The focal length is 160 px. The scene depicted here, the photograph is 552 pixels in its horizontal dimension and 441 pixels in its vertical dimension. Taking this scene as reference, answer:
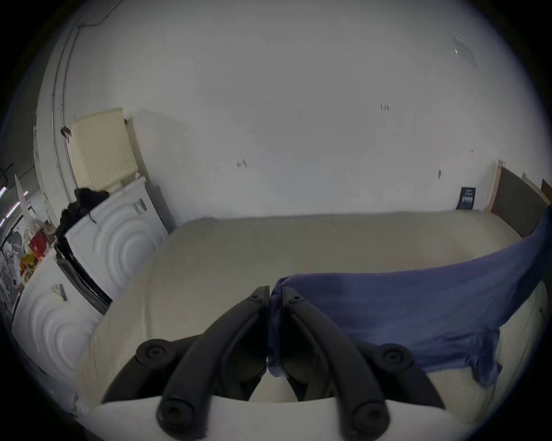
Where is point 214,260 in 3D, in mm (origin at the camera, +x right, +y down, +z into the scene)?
(-229, 143, 561)

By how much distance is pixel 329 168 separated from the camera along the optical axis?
64.4 cm

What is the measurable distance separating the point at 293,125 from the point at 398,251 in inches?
23.84

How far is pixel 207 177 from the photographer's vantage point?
78.2 centimetres

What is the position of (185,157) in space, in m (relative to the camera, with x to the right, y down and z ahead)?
(-0.481, -0.339, 0.739)

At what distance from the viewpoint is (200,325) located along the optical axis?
0.337 metres

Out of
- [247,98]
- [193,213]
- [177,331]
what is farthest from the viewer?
[193,213]

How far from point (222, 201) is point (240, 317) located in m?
0.832

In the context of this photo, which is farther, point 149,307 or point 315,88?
point 315,88

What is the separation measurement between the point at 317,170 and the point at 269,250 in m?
0.388

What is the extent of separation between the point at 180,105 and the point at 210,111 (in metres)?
0.189

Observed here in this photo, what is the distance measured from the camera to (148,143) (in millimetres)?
717

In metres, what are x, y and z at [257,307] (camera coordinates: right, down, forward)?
(-0.011, 0.049, 0.083)

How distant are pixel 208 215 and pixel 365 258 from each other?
2.742 feet

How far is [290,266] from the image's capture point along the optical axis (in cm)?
48.6

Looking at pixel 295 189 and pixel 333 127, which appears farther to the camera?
pixel 295 189

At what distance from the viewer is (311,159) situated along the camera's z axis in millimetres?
642

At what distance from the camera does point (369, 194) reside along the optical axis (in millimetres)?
662

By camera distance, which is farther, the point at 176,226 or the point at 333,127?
the point at 176,226

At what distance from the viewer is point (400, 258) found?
1.342ft

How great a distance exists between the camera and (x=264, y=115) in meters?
0.576

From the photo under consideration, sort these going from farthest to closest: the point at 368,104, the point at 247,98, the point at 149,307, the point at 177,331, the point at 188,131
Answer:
the point at 188,131, the point at 247,98, the point at 368,104, the point at 149,307, the point at 177,331

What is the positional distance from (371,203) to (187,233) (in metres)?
0.918
